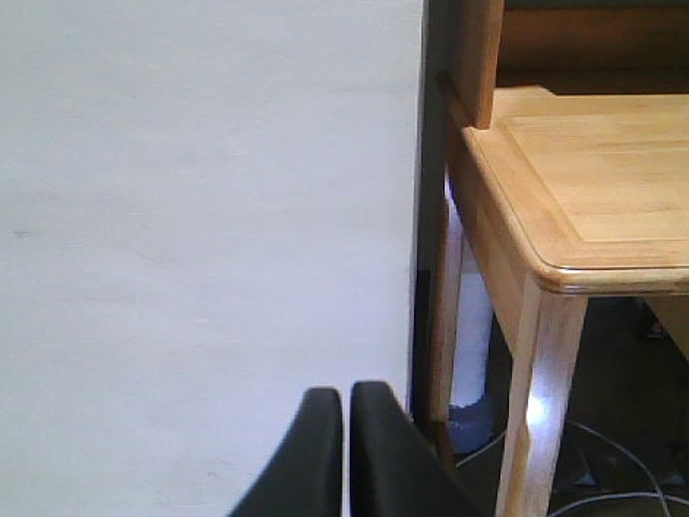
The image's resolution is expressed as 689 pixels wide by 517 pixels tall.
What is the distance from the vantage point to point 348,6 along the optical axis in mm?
728

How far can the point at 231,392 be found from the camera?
0.971 meters

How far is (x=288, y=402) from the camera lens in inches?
38.75

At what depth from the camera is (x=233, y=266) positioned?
34.44 inches

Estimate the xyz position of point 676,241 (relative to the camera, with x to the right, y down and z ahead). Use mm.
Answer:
(263, -13, 579)

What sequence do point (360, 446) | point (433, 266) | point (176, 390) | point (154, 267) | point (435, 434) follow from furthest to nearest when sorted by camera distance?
point (435, 434), point (433, 266), point (176, 390), point (154, 267), point (360, 446)

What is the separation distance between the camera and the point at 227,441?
1015 mm

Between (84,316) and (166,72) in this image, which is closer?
(166,72)

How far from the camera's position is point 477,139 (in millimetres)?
783

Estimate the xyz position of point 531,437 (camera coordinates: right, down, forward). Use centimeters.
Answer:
(16.9, 16.2, 65.9)

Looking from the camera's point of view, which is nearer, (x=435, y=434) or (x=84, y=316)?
(x=84, y=316)

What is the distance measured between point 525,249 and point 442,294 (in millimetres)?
563

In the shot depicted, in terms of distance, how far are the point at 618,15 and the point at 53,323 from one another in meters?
0.830

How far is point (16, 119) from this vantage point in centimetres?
77.4

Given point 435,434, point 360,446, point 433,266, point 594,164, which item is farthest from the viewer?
point 435,434

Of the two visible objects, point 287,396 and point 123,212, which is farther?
point 287,396

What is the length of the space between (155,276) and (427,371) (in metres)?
0.569

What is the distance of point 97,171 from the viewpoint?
80.7cm

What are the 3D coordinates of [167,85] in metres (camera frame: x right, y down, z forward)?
(-0.186, -0.182, 0.762)

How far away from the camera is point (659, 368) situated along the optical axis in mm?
1597

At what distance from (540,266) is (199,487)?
695 millimetres

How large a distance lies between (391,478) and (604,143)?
0.737 m

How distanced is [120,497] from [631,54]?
0.950 m
